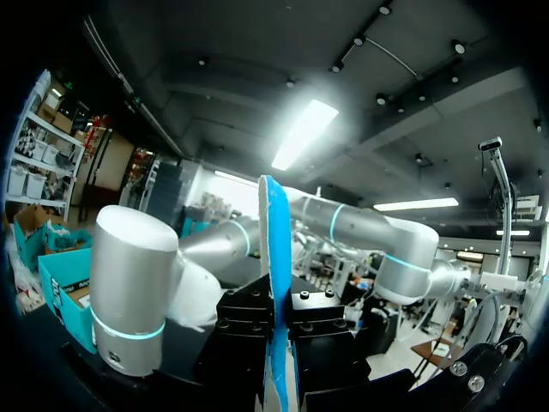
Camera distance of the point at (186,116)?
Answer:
343.1cm
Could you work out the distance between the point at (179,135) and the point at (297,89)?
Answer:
292.1cm
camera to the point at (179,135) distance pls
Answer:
347.1cm
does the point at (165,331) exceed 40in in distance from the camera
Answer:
no
